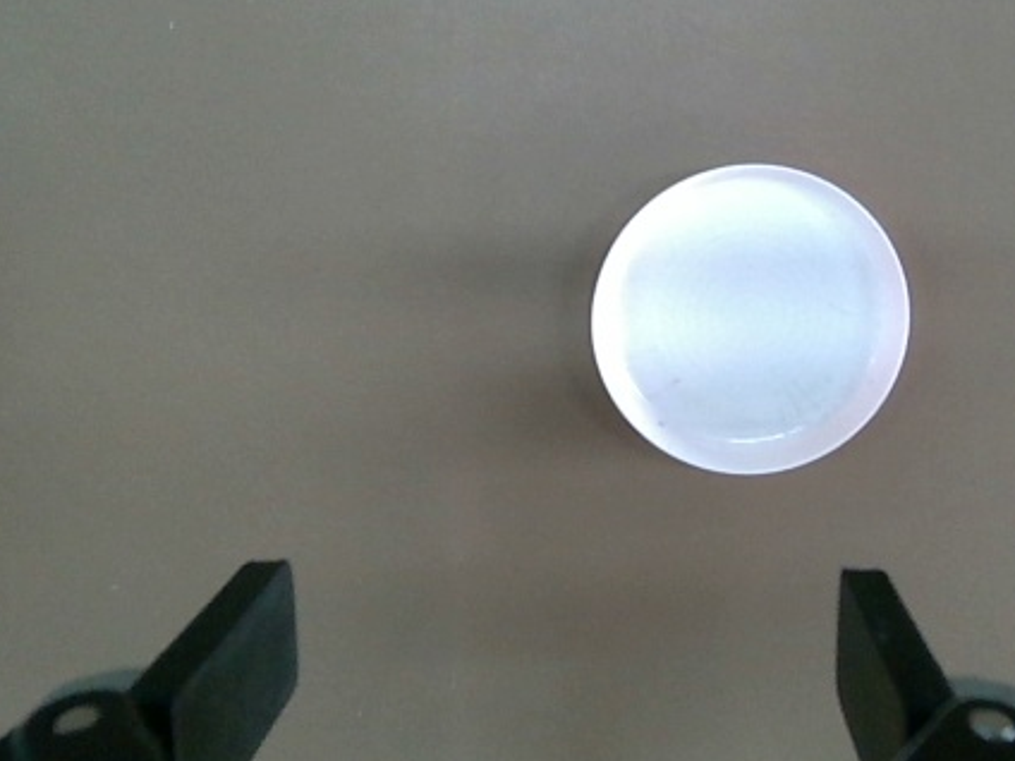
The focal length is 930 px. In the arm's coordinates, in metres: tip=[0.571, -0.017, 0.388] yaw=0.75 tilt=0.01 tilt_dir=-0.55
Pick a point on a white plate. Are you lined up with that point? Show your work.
White plate: at (750, 297)
Spot straight below the gripper: (608, 274)
Gap right in the picture: about 0.084 m
Gap up in the picture: about -0.018 m
Picture right, in the arm's axes = (cos(yaw), sin(yaw)) = (cos(0.75), sin(0.75)) = (0.732, 0.682)
Picture up, in the arm's axes = (-sin(yaw), cos(yaw)) = (-0.682, 0.732)
Move = gap right * picture right + gap up * picture up = 0.084 * (0.732, 0.682) + (-0.018) * (-0.682, 0.732) = (0.074, 0.044) m
Target = tip + move = (0.571, -0.017) + (0.074, 0.044) = (0.645, 0.027) m
Length of the move = sqrt(0.074^2 + 0.044^2) = 0.086 m
Lined up (within 0.02 m)? 0.086 >= 0.02, so no
